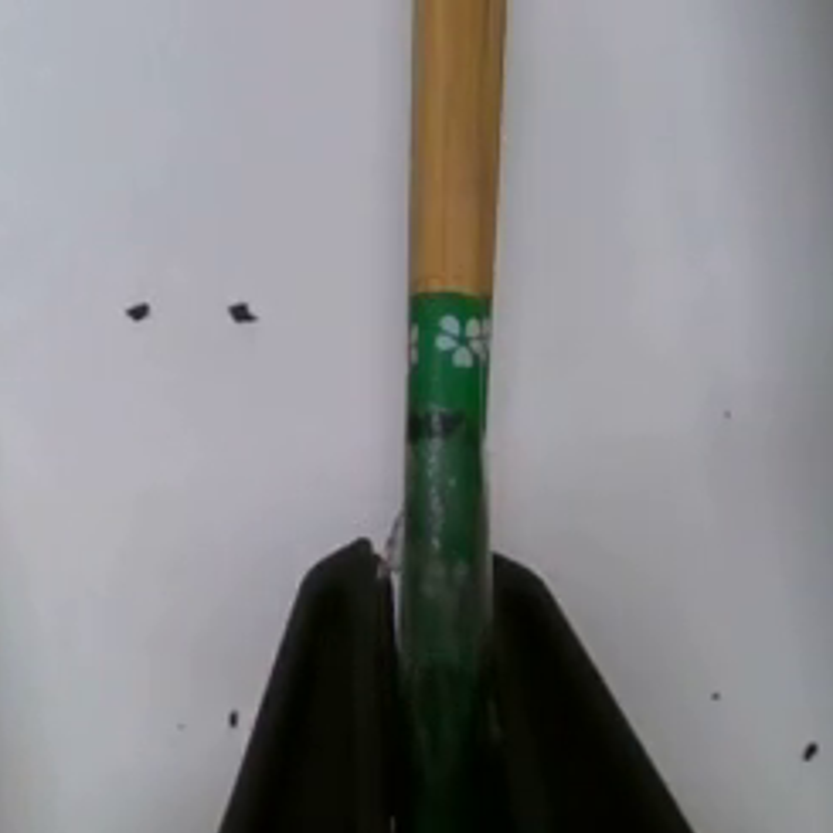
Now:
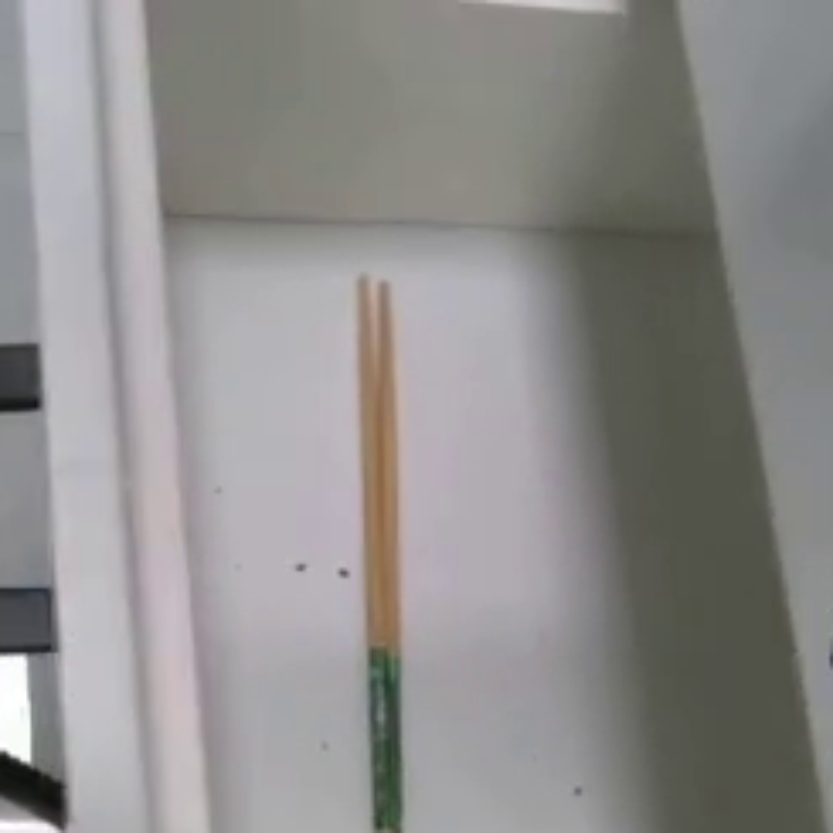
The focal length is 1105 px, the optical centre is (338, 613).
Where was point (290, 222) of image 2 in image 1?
out of view
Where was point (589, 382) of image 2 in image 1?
out of view
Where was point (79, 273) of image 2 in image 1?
out of view
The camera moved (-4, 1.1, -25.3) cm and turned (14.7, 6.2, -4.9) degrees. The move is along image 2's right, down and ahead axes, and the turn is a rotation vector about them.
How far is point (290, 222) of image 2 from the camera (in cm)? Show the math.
Match in image 1: out of view, so can't triangulate
Depth by eye ≈ 45.9 cm
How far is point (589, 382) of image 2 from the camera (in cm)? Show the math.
Match in image 1: out of view, so can't triangulate
Depth by eye ≈ 47.4 cm
